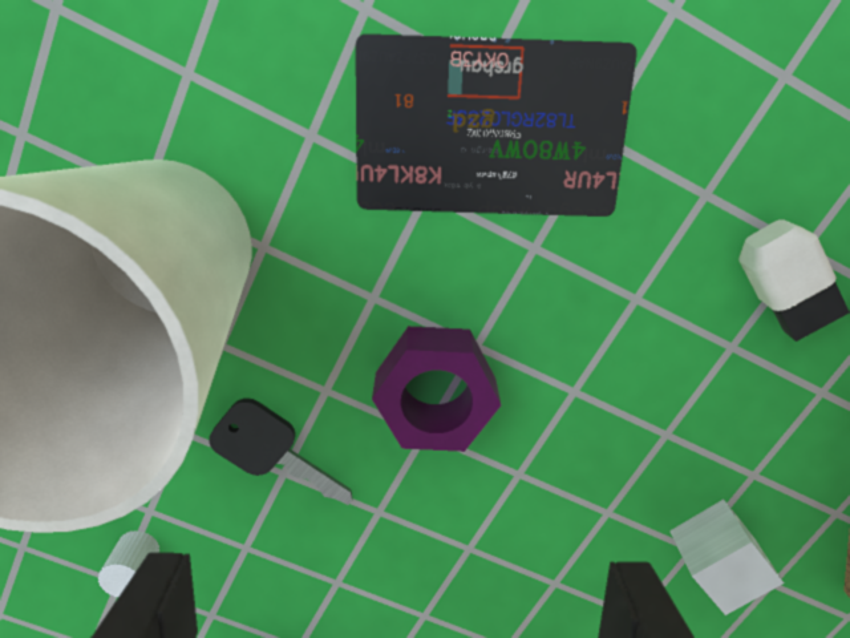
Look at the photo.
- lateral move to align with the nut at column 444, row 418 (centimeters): 1.4 right
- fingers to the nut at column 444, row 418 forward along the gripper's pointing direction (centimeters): 10.0
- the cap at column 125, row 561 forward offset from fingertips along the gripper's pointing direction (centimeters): 9.8
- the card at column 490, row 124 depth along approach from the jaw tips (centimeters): 10.5
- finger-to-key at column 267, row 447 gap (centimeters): 12.4
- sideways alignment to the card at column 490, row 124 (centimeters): 2.8 right
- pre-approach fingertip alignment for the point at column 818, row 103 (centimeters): 13.1 right, then 9.8 up
